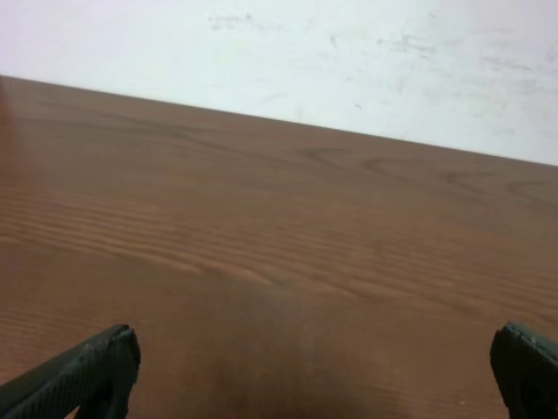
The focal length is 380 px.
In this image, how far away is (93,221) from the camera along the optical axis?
0.382 m

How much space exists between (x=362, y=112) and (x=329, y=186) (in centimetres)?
19.0

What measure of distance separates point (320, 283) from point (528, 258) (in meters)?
0.237

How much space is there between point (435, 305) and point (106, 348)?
0.977ft

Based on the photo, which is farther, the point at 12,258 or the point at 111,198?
the point at 111,198

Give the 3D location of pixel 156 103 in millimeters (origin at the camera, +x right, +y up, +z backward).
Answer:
(-198, 174, -640)

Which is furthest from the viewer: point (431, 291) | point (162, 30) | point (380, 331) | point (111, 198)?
point (162, 30)

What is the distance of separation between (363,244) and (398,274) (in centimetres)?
4.8

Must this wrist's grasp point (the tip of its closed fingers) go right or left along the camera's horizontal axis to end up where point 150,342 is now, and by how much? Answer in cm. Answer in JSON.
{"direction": "left", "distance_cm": 9.9}

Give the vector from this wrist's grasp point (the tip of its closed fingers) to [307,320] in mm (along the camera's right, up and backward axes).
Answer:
(14, -55, -206)

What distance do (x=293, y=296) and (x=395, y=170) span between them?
10.91 inches

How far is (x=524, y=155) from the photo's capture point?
0.577m

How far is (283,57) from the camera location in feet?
1.872

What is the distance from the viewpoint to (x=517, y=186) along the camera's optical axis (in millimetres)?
506

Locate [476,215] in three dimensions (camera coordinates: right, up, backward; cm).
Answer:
(24.2, -0.8, -44.0)

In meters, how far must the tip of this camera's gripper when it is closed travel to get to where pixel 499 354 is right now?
0.046

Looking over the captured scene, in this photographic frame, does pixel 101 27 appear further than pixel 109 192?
Yes

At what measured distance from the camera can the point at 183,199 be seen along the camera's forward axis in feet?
1.392

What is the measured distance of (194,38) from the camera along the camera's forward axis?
22.89 inches

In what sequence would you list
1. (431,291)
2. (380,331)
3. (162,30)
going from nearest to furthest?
(380,331)
(431,291)
(162,30)

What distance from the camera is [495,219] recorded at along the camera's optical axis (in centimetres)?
43.6

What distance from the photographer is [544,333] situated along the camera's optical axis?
301 mm

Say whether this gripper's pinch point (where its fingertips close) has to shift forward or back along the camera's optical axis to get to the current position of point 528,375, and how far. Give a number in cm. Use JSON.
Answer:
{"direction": "back", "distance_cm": 1.9}

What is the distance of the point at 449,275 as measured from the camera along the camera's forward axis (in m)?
0.353

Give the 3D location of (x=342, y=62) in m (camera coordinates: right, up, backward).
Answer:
(0.095, 0.219, -0.556)

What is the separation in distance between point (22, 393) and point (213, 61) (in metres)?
0.592

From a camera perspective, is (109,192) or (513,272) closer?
(513,272)
